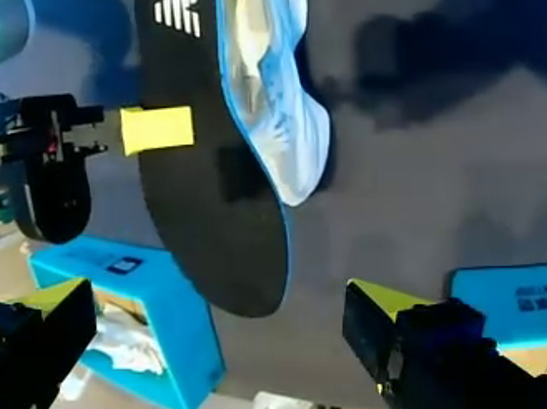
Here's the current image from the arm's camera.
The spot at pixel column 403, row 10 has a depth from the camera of 0.327 m.
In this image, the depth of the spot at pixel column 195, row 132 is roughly 0.195 m.
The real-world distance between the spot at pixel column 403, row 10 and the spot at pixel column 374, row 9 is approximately 0.033 m.
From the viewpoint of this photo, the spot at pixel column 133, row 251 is 0.616 m away.
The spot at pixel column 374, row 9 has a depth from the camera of 0.338 m.
